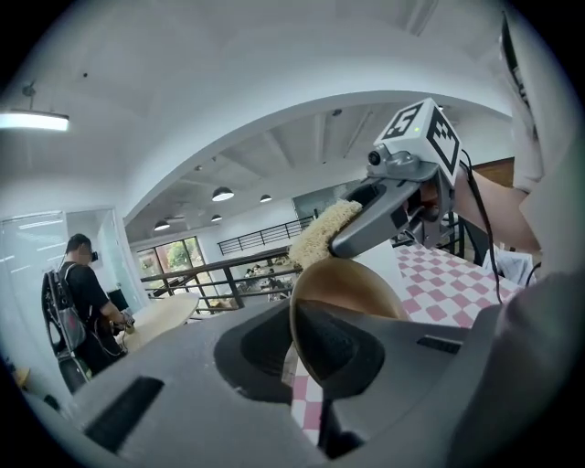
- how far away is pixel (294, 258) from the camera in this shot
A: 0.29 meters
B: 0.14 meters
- B: 0.14 meters
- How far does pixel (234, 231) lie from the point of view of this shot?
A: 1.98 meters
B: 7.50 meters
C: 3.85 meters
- B: 7.50 meters
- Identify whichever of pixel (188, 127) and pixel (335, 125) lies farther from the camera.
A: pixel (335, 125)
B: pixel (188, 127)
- A: pixel (335, 125)
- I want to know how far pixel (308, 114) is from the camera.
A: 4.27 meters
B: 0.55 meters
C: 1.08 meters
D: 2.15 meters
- C: 1.08 meters
